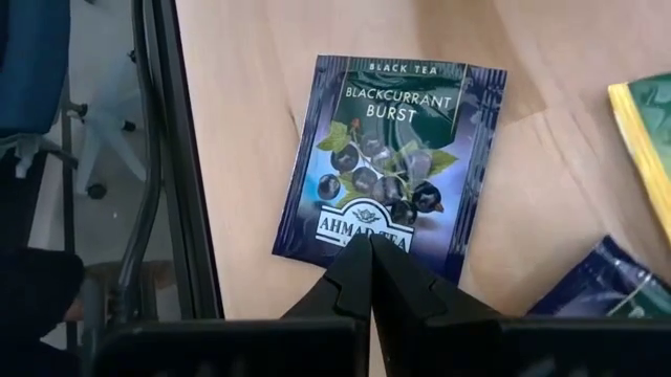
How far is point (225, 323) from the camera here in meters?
0.04

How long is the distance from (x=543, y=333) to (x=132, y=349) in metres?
0.04

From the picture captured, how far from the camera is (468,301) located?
6.4 centimetres

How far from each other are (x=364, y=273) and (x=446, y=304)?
0.065 feet

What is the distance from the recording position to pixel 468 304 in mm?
63

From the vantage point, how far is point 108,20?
1.44m

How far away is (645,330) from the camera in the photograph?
3.5 cm

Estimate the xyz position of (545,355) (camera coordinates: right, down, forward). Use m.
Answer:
(0.021, 0.017, 0.035)

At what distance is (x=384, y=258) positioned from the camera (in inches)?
3.38

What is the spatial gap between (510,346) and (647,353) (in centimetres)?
1.4

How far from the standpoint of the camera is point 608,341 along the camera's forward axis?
35mm

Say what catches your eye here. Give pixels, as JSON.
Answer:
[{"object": "blackcurrant sachet", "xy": [393, 162]}]

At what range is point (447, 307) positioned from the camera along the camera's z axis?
62 mm

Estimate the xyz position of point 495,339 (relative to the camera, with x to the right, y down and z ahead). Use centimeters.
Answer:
(1.7, 1.6, 3.7)
